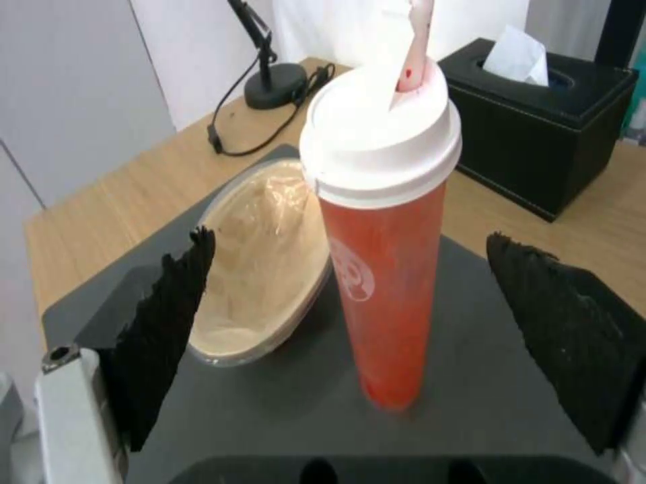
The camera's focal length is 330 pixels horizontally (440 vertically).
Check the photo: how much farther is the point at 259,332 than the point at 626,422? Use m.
0.189
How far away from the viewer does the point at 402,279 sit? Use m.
0.188
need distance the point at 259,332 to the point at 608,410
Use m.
0.222
